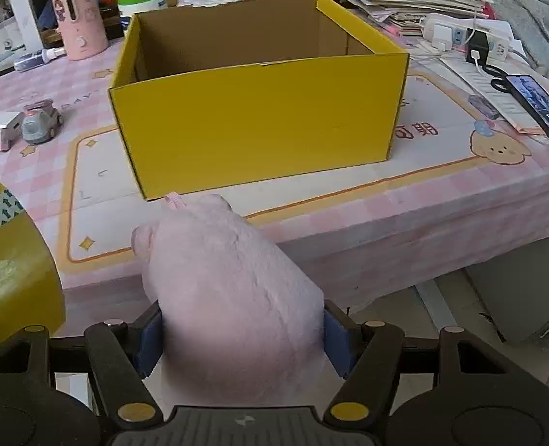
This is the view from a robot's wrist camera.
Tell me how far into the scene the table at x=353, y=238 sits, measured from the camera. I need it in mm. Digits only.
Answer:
324
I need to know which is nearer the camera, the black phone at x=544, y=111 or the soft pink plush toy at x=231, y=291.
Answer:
soft pink plush toy
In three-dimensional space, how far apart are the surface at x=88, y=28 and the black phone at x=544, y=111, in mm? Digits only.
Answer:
799
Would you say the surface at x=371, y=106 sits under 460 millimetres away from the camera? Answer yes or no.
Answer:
yes
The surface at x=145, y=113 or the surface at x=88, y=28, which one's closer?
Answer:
surface at x=145, y=113
